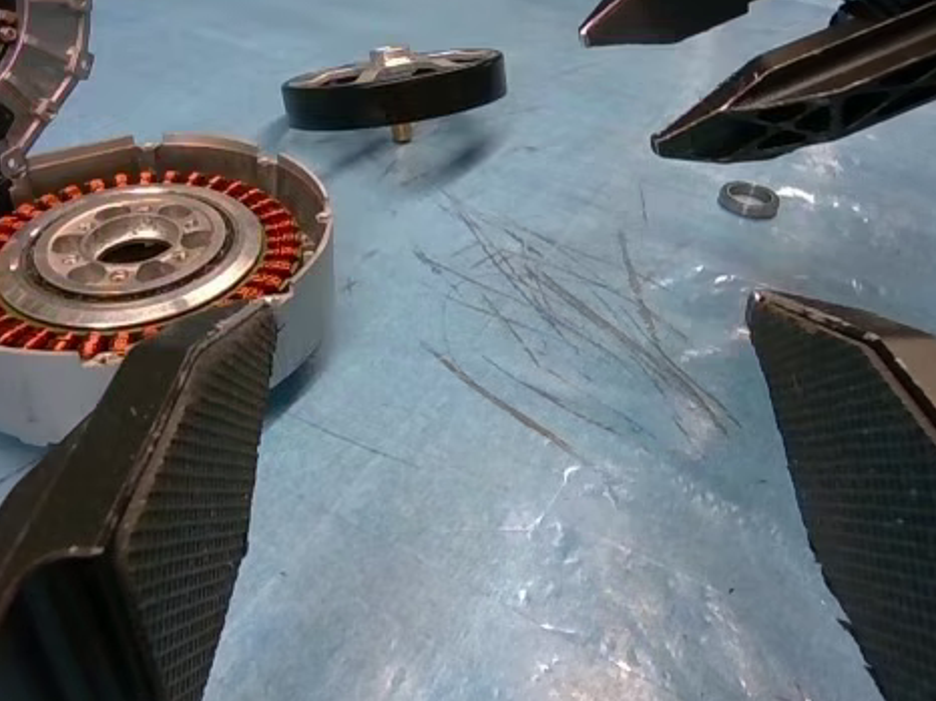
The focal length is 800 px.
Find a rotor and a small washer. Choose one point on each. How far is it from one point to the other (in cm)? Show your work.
Rotor: at (394, 89), depth ≈ 27.1 cm
Small washer: at (750, 195), depth ≈ 29.8 cm
Gap across the image ≈ 13.6 cm
Depth gap = 29.8 - 27.1 = 2.7 cm
Distance = √(gap across the image² + depth gap²) = √(13.6² + 2.7²) = 13.9 cm
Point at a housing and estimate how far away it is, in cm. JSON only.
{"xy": [119, 274], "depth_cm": 17.7}
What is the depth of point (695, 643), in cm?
15.3
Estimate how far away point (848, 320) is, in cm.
8.7
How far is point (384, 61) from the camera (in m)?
0.304
